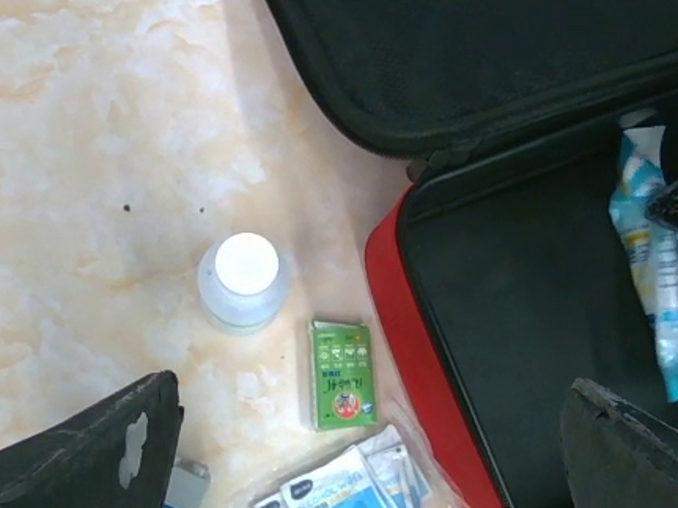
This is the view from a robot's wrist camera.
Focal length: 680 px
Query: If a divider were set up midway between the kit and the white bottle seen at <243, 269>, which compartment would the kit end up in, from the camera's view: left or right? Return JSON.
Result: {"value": "right"}
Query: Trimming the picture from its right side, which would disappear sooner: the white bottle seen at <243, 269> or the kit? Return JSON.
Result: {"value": "the kit"}
